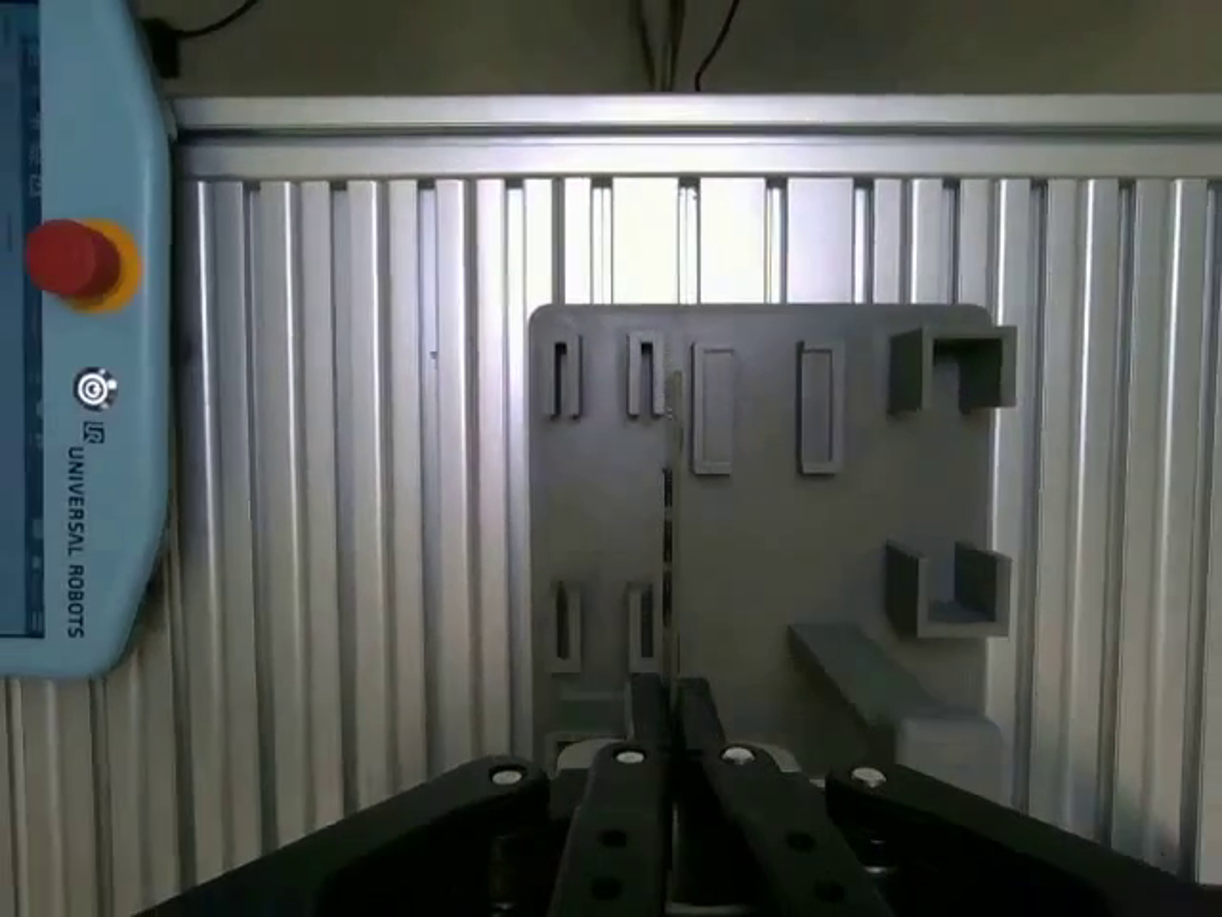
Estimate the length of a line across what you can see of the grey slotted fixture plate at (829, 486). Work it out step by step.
Actual span ≈ 20.5 cm
Opposite edges: (533, 536), (986, 536)
Apparent span = 986 - 533 = 453 px
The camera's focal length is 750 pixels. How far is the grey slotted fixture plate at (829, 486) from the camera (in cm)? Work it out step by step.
Depth = focal length × actual span / apparent span = 750 × 20.5 / 453 = 33.9 cm
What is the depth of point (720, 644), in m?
0.34
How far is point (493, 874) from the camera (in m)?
0.10
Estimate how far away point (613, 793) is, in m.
0.10
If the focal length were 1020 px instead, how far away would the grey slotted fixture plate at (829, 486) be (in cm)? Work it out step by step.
Depth = focal length × actual span / apparent span = 1020 × 20.5 / 453 = 46.2 cm
